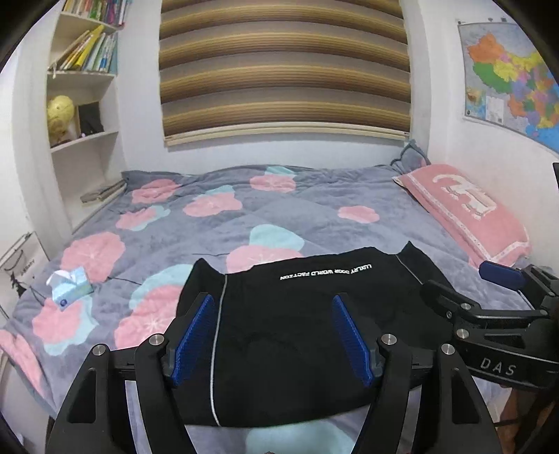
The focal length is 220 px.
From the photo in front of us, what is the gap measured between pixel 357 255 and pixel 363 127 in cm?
92.8

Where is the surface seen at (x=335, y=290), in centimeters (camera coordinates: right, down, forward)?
(9.9, 8.6, 33.5)

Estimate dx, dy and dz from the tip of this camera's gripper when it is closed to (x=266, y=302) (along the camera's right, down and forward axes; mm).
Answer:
(-14, 70, 204)

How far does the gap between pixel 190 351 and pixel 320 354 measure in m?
0.221

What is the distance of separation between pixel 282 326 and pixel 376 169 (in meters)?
1.082

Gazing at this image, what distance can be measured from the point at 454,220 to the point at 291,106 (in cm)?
89.3

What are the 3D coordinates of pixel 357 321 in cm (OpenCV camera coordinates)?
(3.7, 3.8, 8.6)

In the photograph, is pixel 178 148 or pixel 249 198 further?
pixel 178 148

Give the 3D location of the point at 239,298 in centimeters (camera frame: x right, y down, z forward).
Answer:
(-6.3, 10.5, 35.5)

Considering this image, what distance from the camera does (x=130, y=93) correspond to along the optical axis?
2.587ft

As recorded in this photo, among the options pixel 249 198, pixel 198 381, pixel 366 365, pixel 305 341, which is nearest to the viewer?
pixel 366 365

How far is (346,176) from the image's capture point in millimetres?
1026

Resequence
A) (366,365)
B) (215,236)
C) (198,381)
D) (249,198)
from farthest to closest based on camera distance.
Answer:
(249,198) > (215,236) > (198,381) > (366,365)

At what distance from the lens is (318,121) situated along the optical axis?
3.185 feet

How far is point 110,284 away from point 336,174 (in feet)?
3.504

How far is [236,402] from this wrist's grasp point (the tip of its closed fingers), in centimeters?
18.0

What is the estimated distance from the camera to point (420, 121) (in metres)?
0.888

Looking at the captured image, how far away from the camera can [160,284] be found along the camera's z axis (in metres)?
0.454

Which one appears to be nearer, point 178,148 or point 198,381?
point 198,381

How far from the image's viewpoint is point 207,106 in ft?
2.920

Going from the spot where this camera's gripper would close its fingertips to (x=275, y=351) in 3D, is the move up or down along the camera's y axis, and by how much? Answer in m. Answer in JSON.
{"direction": "down", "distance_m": 0.116}

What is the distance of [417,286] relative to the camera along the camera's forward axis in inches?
13.56

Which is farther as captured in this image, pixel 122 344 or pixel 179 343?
pixel 122 344

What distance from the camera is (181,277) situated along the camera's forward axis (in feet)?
1.568

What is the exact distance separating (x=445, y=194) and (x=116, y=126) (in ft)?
5.654

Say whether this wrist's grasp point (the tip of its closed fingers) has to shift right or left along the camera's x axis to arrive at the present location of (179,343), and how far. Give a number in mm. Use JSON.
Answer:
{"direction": "left", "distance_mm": 38}

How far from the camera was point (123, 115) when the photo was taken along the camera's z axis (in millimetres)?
854
